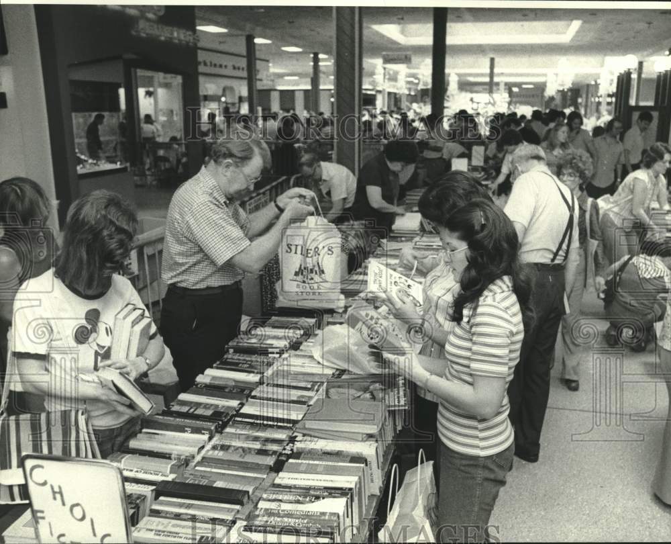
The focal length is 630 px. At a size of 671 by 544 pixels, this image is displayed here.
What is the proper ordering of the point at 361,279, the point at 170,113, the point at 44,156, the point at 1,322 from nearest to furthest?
the point at 1,322 < the point at 361,279 < the point at 44,156 < the point at 170,113

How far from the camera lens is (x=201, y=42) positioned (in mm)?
17734

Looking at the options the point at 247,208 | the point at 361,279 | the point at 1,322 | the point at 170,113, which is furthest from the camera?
the point at 170,113

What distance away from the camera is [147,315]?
6.92 feet

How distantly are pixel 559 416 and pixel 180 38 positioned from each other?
790 cm

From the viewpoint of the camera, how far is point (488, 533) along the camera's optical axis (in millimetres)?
2221

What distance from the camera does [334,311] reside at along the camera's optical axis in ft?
10.0

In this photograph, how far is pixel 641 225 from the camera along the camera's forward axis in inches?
216

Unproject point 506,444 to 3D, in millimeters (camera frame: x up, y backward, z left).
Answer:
(-539, -1979, -535)

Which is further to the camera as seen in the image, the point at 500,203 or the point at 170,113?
the point at 170,113

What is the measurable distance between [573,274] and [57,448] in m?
2.74

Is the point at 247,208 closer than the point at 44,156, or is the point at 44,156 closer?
the point at 247,208

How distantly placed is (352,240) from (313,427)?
197cm

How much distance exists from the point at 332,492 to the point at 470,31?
1574 centimetres

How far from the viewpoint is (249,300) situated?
359 cm

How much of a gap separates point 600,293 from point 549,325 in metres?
3.28

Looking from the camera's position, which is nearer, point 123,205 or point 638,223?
point 123,205

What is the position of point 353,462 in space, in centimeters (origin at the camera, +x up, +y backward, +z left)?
(-55, -183, -5)

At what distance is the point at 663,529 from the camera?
2850 millimetres

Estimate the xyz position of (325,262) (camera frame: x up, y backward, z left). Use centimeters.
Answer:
(4, -297, 5)

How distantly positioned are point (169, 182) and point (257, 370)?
1194cm

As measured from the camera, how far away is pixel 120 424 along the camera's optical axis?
202 cm

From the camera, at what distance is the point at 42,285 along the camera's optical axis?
6.23ft
